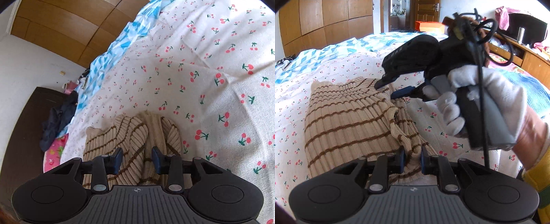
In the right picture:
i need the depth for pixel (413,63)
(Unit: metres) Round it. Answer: 0.16
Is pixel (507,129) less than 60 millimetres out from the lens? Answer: no
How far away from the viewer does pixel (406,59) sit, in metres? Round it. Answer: 0.16
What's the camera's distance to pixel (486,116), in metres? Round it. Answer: 0.10
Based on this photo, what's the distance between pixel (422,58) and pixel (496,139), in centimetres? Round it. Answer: 13
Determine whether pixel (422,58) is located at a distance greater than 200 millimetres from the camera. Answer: no
